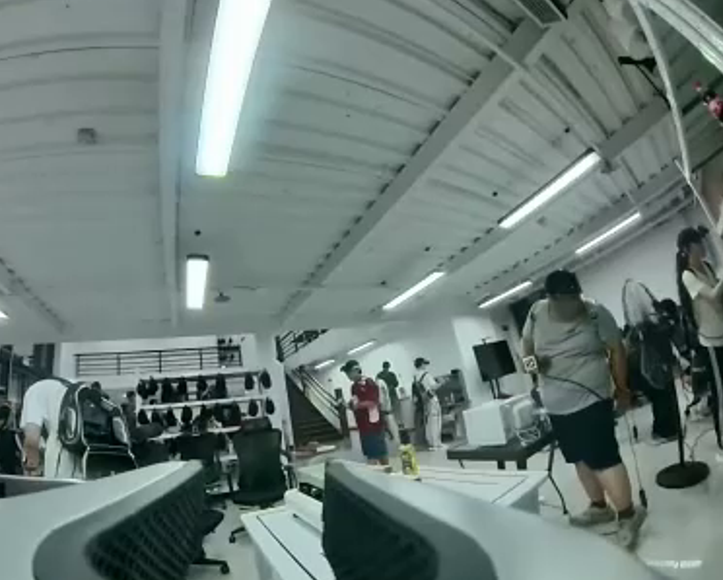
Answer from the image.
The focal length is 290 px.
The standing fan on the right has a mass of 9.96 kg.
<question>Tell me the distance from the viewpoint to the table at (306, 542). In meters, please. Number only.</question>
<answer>0.54</answer>
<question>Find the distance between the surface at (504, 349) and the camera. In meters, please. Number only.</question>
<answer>5.41</answer>
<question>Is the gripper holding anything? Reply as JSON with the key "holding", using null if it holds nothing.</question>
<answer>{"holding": null}</answer>
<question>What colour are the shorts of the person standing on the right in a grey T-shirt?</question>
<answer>Black</answer>
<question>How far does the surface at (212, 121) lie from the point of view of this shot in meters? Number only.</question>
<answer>1.25</answer>
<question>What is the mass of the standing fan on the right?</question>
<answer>9.96 kg</answer>
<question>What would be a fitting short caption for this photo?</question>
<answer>People in a busy indoor workspace</answer>
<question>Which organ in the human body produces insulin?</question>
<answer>The pancreas</answer>
